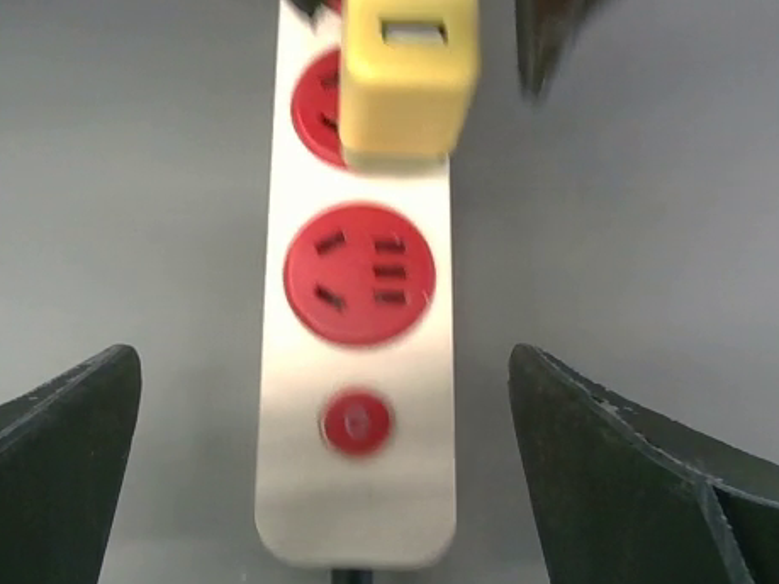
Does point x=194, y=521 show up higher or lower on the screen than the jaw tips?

Lower.

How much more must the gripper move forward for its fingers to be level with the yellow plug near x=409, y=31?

3.7 cm.

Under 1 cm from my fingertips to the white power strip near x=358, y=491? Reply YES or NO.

NO.

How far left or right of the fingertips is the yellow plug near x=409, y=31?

Right: 1.7 cm.

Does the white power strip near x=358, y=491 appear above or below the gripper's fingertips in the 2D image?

Below.

